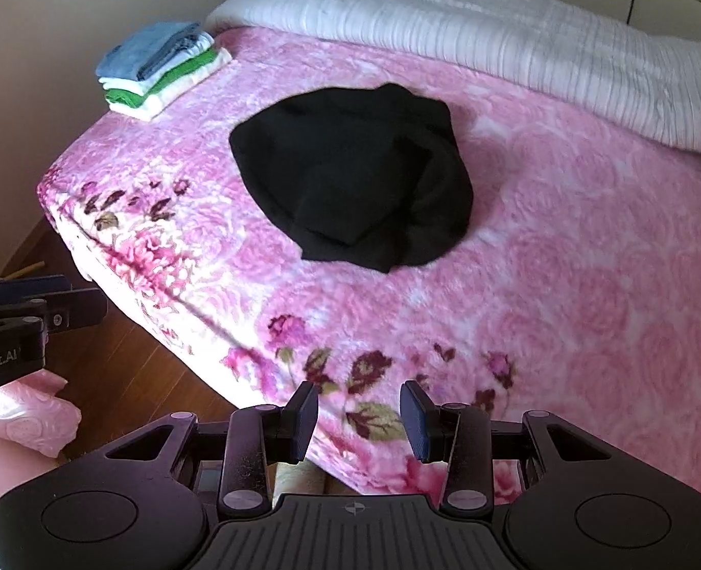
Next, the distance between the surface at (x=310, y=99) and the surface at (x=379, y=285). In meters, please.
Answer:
around 0.434m
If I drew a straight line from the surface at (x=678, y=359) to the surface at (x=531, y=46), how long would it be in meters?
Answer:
around 0.708m
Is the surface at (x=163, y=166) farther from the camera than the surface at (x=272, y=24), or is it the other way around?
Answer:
the surface at (x=272, y=24)
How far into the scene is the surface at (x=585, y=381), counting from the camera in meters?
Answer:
around 0.416m
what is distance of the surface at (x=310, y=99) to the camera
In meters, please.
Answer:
around 0.703m
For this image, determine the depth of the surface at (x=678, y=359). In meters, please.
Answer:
around 0.406m
